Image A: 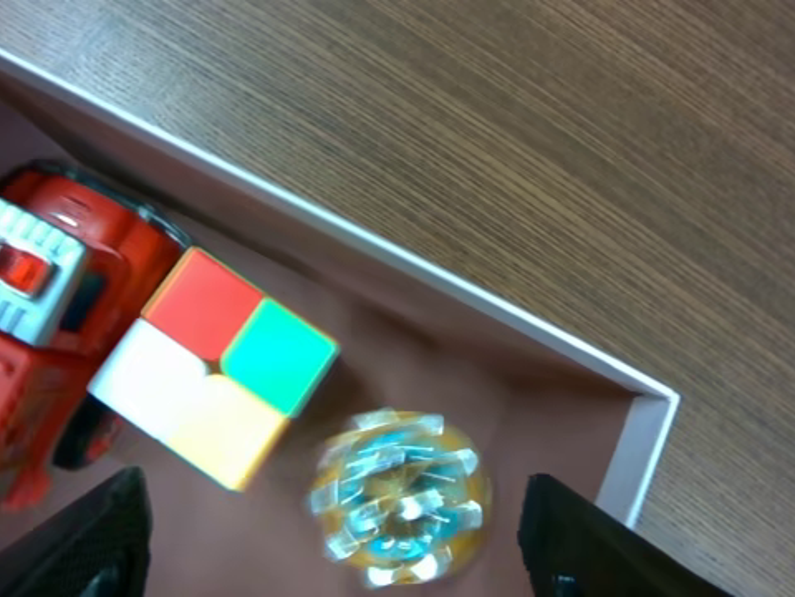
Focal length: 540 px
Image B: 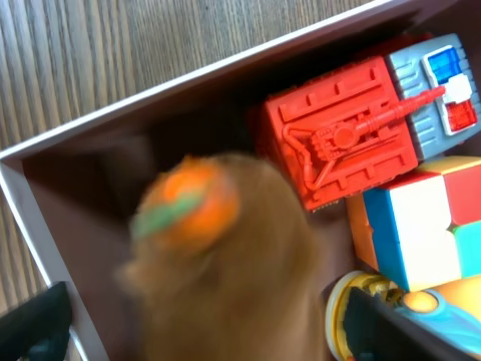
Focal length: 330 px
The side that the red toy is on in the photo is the right.
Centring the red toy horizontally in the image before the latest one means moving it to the right.
